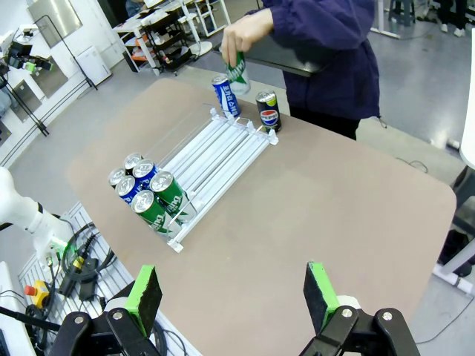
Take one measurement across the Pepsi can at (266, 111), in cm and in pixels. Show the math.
Real size ≈ 4.7 cm
Edge pixels: (260, 113), (278, 110)
Size in pixels = sqrt((278 - 260)^2 + (113 - 110)^2) = 18 px
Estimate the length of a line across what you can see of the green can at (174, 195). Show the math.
Real size ≈ 4.8 cm
Edge pixels: (164, 204), (182, 190)
Size in pixels = sqrt((182 - 164)^2 + (204 - 190)^2) = 23 px
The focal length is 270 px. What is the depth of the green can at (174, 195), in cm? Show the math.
Distance = focal length * real size / size in pixels = 270 * 4.8 / 23 = 56.3 cm
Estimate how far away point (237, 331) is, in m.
0.454
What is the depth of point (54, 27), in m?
2.926
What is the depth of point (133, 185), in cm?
54.3
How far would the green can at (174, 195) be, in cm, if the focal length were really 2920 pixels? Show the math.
Distance = focal length * real size / size in pixels = 2920 * 4.8 / 23 = 609.4 cm
